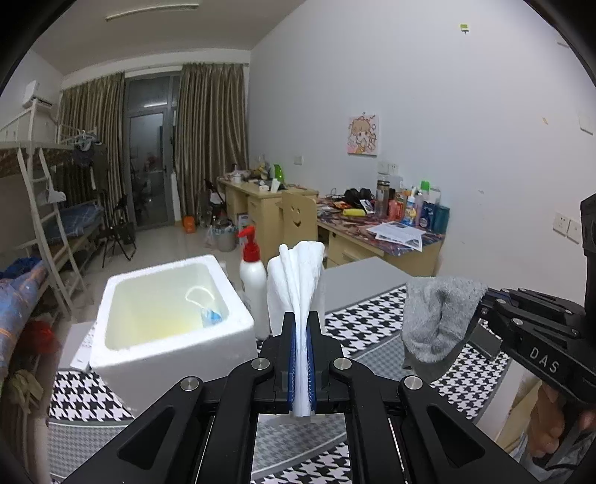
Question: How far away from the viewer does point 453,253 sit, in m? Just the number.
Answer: 1.07

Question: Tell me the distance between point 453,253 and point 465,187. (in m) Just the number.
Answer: 0.37

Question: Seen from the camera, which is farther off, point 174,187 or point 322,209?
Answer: point 174,187

